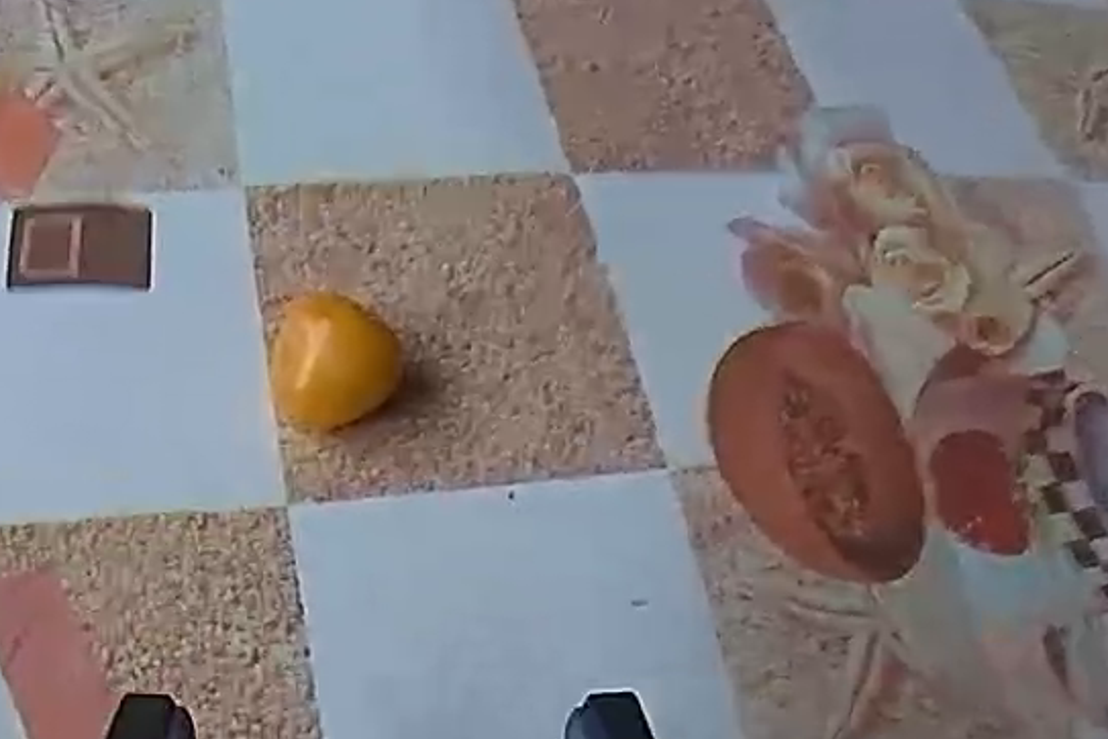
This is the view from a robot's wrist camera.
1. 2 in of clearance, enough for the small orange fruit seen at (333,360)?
Yes.
